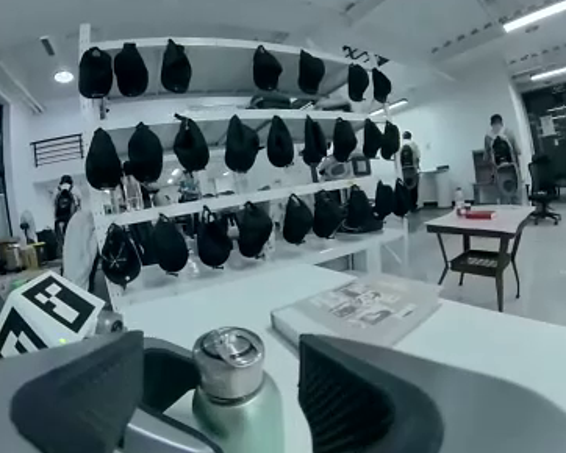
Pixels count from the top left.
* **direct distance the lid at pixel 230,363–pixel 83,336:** 11cm
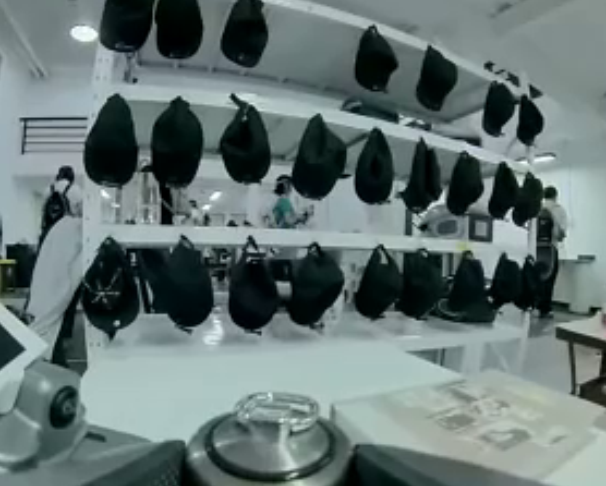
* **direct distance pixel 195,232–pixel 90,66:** 706cm
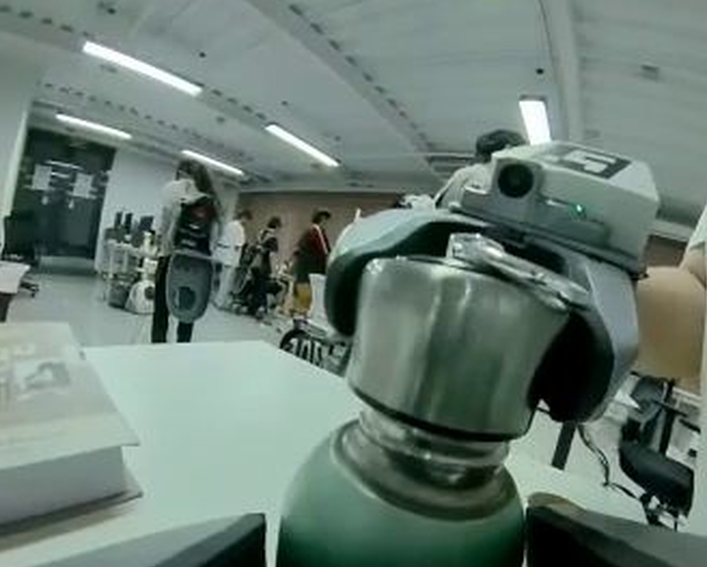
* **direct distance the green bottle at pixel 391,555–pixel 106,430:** 17cm
